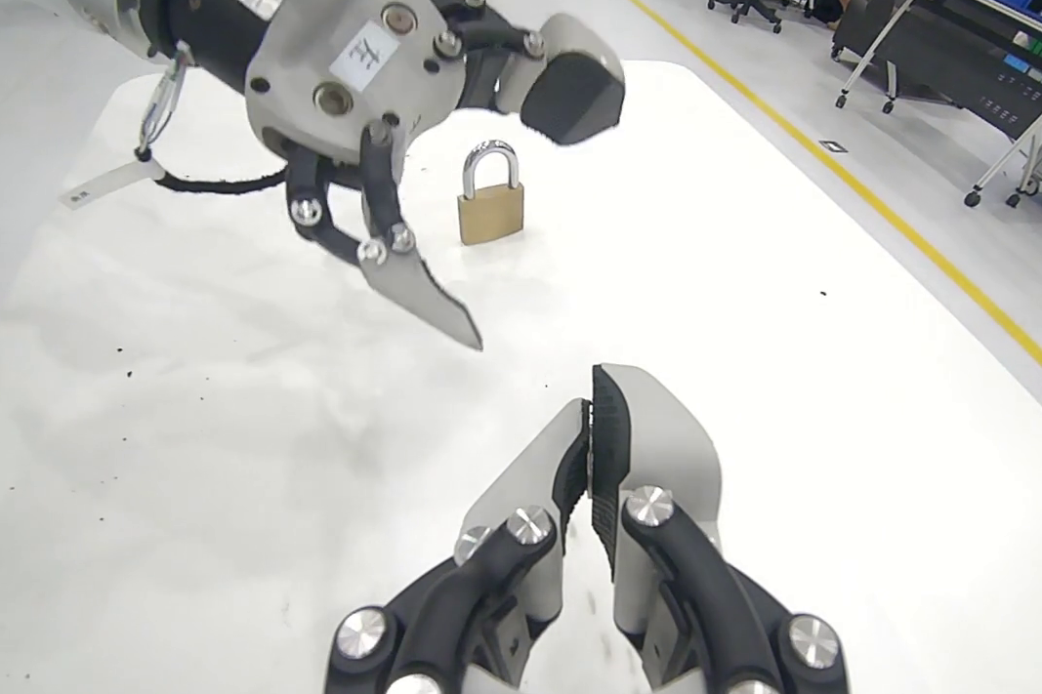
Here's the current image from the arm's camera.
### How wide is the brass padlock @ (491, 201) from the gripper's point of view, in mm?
39 millimetres, roughly.

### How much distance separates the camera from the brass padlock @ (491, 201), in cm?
Somewhere near 29.0 centimetres.

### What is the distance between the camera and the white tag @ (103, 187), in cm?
The depth is 30.0 centimetres.

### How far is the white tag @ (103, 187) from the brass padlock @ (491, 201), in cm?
Estimated: 28.8 centimetres.

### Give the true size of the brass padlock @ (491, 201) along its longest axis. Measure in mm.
Looks like 62 millimetres.

